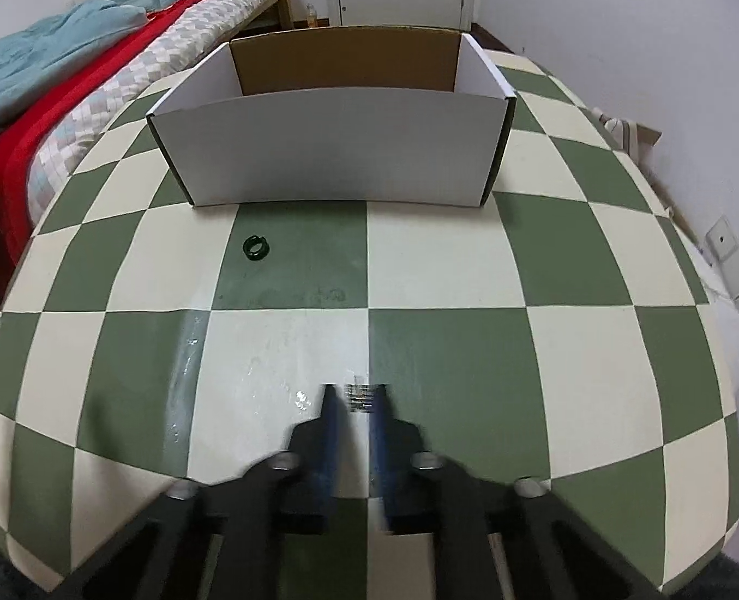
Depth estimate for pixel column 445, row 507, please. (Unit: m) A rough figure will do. 0.06
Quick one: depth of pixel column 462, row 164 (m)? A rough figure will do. 0.15
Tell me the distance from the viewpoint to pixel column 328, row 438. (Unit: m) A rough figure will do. 0.09
